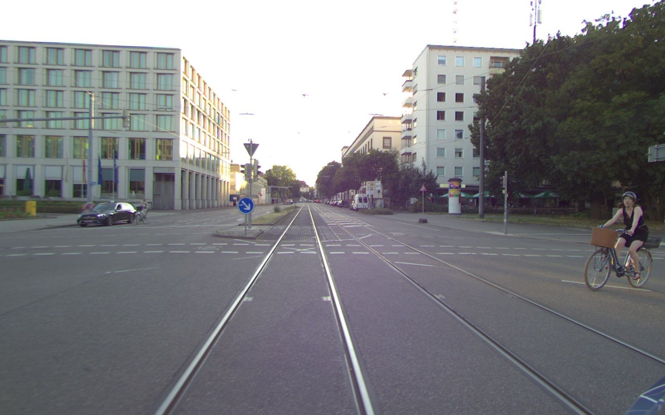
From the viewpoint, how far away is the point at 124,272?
25.2ft

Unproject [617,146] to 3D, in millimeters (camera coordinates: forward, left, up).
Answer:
(23766, -17319, 3576)

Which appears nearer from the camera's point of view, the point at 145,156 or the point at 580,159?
the point at 580,159

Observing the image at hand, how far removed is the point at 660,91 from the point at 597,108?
4.89 meters

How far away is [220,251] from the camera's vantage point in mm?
10873

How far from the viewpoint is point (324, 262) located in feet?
31.9

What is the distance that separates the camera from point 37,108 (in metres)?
56.1

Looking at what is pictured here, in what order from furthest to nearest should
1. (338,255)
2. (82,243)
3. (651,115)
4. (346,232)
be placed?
1. (651,115)
2. (346,232)
3. (82,243)
4. (338,255)

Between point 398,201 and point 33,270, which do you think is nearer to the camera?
point 33,270

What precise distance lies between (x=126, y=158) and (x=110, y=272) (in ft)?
184

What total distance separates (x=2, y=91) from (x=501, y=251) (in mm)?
70248

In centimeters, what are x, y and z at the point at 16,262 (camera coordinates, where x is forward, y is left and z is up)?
(900, 712, -120)

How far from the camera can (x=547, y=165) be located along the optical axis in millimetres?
30844

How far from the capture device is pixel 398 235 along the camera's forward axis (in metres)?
16.9

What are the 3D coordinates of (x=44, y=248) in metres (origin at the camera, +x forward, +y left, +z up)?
(11.64, 8.41, -1.16)

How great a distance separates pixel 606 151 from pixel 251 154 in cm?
2115

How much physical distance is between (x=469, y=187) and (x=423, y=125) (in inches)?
459

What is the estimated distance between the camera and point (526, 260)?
1027cm

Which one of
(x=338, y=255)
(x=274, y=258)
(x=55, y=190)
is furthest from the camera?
(x=55, y=190)

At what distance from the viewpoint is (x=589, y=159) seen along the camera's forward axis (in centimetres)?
2369

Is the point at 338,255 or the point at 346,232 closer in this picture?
the point at 338,255

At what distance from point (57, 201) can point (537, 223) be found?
52.5 meters

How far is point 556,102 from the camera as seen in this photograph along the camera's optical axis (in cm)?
2984
